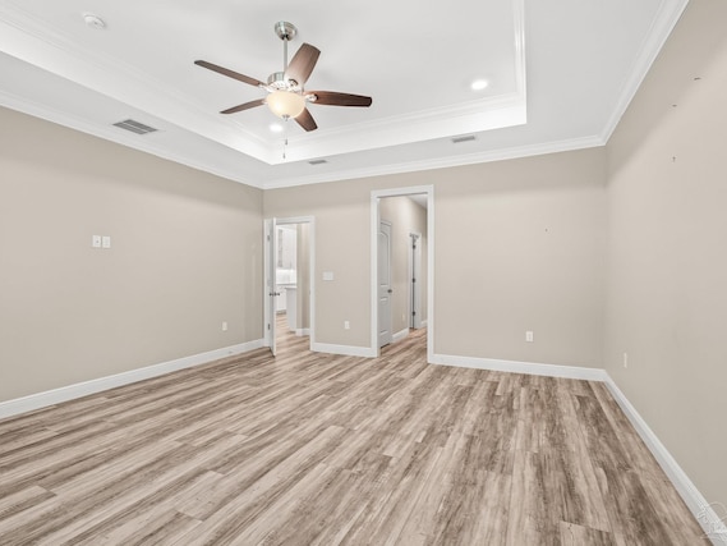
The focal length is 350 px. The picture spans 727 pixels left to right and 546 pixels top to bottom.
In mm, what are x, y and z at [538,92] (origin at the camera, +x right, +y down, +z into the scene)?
(1614, -1664, 3214)

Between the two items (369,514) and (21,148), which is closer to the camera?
(369,514)

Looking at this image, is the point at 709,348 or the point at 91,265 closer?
the point at 709,348

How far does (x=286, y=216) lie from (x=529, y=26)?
4.48 meters

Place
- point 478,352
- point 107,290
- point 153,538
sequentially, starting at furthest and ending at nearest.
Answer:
point 478,352, point 107,290, point 153,538

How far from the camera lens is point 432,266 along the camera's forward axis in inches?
197

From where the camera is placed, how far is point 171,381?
13.8ft

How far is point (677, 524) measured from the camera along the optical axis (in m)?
1.79

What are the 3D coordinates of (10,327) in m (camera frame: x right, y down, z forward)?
(-3.27, 0.51, 3.17)

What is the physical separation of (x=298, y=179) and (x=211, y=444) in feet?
14.3

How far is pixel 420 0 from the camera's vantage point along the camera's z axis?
8.00 feet

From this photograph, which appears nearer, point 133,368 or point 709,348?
point 709,348

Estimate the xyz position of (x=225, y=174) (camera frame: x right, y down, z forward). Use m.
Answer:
(-2.20, -1.56, 5.47)

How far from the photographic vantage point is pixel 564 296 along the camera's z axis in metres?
4.34

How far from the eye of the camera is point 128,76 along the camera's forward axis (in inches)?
130

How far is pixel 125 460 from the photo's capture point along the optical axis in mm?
2418

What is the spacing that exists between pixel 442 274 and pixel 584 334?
1.87 m

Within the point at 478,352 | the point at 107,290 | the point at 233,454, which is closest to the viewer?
the point at 233,454

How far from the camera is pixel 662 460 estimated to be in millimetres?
2296

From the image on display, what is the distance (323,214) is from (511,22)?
3.73 m

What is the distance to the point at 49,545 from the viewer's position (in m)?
1.64

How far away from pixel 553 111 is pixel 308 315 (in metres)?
5.53

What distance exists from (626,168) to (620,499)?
279 centimetres
